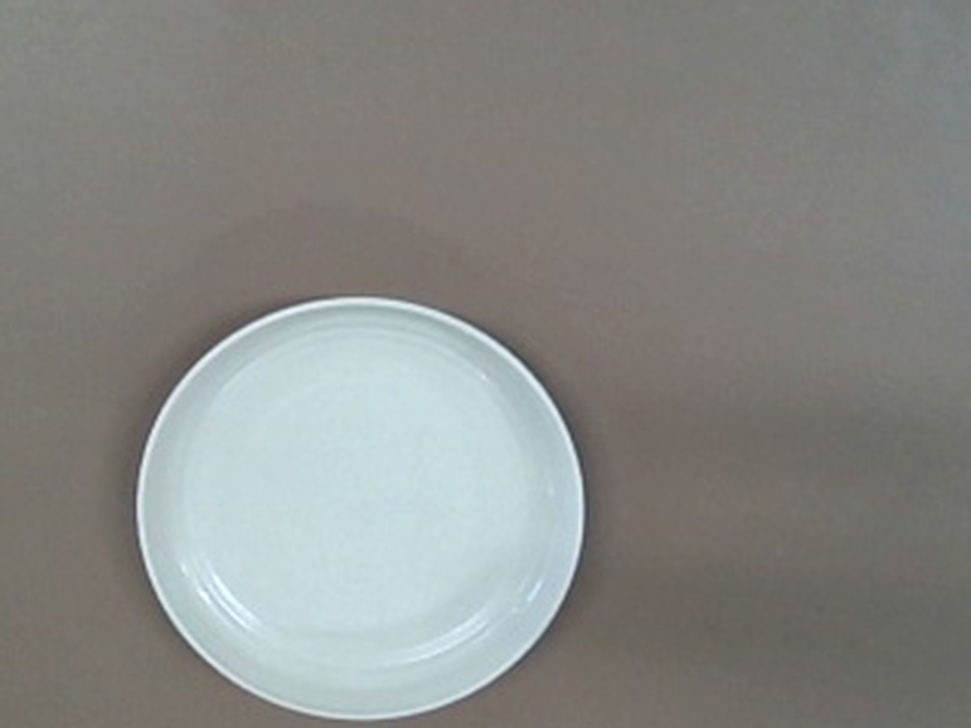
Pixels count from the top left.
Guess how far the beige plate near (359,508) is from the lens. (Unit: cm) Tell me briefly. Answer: The z-distance from the camera to the beige plate near (359,508) is 54.2 centimetres.
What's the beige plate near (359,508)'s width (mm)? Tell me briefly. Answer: The beige plate near (359,508) is approximately 199 millimetres in width.
